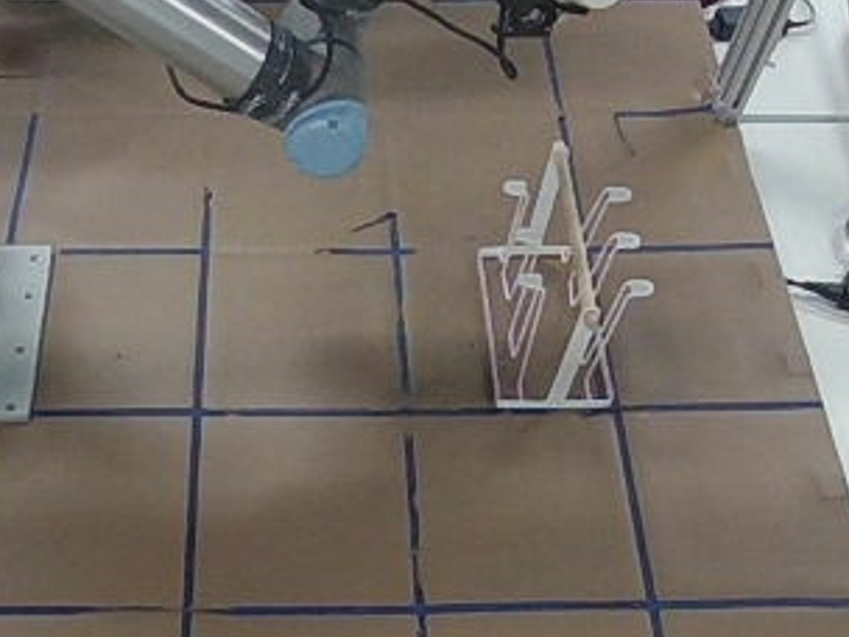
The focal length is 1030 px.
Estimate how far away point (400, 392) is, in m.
1.190
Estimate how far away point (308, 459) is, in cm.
115.0
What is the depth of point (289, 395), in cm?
119.0
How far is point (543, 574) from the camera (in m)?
1.078
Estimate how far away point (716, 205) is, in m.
1.328
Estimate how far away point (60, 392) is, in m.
1.196
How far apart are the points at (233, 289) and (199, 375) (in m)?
0.132
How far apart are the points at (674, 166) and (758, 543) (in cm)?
54.9
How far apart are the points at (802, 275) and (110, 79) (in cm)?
98.1
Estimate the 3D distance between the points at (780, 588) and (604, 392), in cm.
28.1
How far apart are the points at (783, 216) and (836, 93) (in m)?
0.275
